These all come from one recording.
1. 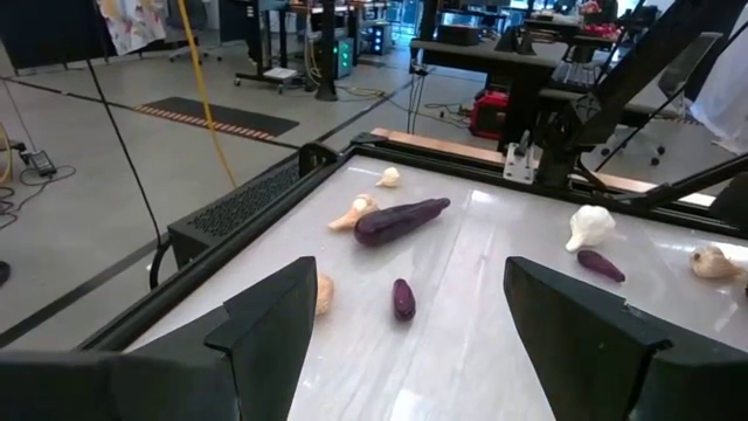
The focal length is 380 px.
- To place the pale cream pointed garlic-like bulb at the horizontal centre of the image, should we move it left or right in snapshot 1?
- left
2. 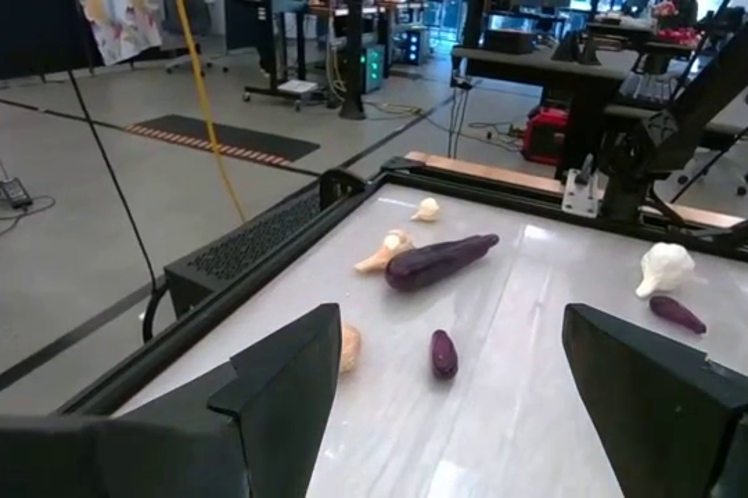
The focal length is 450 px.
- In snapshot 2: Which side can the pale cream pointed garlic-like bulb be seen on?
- right
